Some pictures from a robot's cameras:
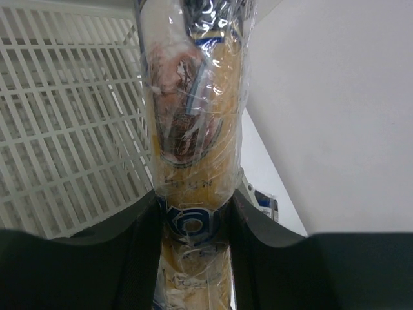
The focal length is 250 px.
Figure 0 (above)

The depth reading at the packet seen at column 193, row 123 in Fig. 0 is 10 centimeters.
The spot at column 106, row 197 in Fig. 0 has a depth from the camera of 22 centimeters.
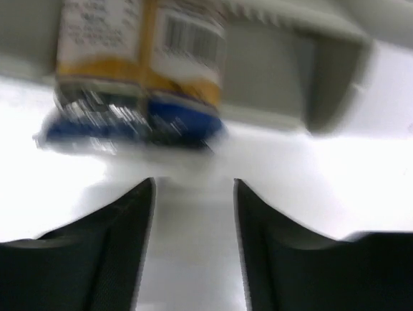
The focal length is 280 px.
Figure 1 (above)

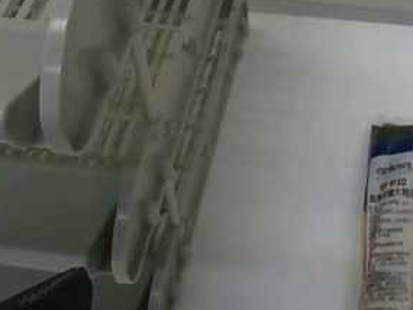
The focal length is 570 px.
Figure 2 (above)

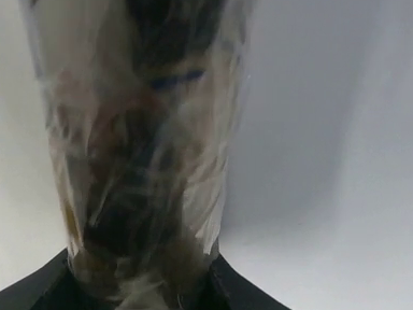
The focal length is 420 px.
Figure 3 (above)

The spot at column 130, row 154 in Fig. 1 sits 16 centimeters from the camera.
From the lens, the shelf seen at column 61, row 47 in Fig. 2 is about 18 centimeters away.
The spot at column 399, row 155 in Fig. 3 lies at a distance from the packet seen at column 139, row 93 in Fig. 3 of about 8 centimeters.
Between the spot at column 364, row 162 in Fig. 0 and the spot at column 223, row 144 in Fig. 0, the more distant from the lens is the spot at column 364, row 162 in Fig. 0.
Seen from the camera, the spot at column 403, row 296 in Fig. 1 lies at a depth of 3 centimeters.
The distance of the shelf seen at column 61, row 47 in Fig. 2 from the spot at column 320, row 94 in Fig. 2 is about 35 centimeters.
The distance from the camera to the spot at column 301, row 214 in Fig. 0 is 78 centimeters.
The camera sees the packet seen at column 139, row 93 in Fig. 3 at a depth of 7 centimeters.
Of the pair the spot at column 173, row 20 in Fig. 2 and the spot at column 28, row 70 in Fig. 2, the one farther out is the spot at column 173, row 20 in Fig. 2.
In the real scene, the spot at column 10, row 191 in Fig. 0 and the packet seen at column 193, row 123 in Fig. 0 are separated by 16 centimeters, point to point.
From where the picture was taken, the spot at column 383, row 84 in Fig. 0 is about 53 centimeters away.
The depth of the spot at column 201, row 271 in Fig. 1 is 17 centimeters.
